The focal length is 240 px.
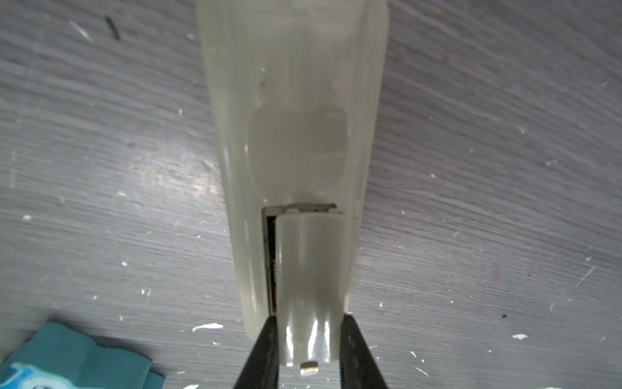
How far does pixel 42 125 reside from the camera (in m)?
0.077

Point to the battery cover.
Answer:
[308,270]

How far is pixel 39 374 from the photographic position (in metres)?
0.107

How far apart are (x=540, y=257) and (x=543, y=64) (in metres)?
0.103

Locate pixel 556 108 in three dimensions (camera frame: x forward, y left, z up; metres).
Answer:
(0.096, -0.097, 0.032)

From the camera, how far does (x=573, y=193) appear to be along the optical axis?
0.388 feet

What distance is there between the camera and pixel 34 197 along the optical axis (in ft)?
0.287

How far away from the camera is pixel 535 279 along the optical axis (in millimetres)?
148

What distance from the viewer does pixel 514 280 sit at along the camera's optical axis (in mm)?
145

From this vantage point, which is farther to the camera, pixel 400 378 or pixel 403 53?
pixel 400 378

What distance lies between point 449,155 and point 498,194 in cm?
3.6

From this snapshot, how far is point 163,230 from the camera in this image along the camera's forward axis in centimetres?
10.1

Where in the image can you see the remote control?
(293, 82)

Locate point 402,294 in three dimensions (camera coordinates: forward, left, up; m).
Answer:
(0.139, -0.052, -0.053)

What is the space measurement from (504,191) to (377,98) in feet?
0.256

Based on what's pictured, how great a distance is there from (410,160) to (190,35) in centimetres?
8.7

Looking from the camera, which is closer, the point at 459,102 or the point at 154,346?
the point at 459,102

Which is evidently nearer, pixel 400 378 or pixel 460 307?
pixel 460 307

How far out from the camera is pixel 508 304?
0.513ft
